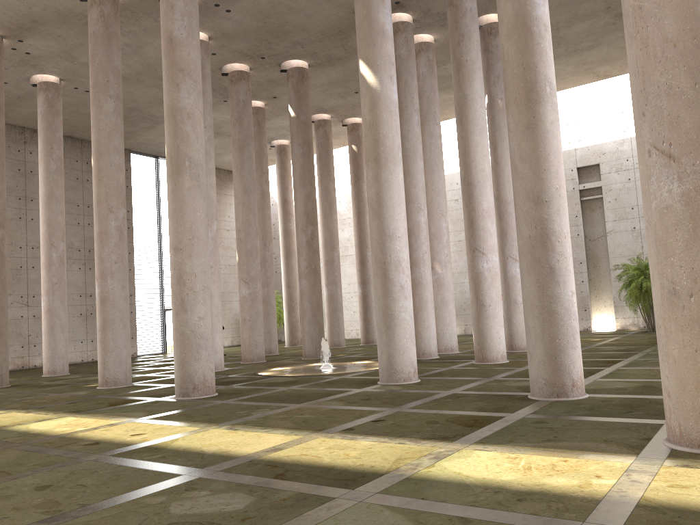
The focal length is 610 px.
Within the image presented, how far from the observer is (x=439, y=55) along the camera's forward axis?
21.8 m

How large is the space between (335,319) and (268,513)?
22099 millimetres

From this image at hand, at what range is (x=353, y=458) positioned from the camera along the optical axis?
618 cm

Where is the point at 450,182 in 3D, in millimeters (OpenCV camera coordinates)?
(5112, -4065, 30943)

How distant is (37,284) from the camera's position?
86.5 ft

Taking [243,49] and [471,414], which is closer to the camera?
[471,414]

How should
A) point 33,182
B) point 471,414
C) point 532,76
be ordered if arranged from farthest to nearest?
point 33,182 → point 532,76 → point 471,414

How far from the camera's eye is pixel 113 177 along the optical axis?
15591 millimetres

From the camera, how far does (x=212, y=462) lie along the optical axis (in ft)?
21.0

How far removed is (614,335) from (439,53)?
12.4 m

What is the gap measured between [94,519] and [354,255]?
29.7m

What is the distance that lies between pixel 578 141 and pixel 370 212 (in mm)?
18223

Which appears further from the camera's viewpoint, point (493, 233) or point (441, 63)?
point (441, 63)

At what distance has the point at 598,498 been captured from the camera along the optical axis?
446cm

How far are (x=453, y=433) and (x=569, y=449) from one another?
146 centimetres

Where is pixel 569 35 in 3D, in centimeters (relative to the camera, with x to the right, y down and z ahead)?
(755, -781, 2084)

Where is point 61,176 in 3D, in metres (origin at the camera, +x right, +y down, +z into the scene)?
(-10.18, -3.06, 21.43)

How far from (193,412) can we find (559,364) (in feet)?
19.3

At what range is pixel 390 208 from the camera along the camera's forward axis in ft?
40.8

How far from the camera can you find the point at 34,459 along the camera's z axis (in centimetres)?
711

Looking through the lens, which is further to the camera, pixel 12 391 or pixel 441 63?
pixel 441 63

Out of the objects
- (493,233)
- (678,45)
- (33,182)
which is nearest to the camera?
(678,45)

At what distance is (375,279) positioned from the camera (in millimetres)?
12523
